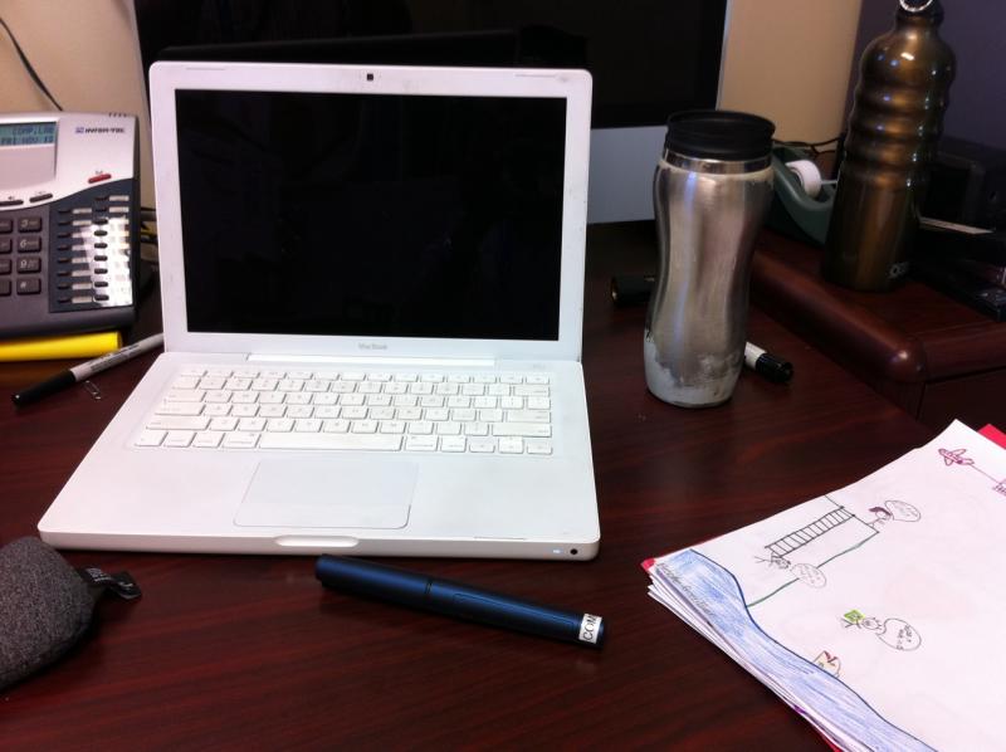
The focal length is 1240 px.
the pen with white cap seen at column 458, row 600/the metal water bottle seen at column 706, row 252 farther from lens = the metal water bottle
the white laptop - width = 33.9 centimeters
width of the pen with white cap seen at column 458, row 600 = 2.0 centimeters
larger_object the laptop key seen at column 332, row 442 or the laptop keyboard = the laptop keyboard
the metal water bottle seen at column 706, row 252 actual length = 20.0 centimeters
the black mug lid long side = 6.7 centimeters
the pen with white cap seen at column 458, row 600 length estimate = 16.8 centimeters
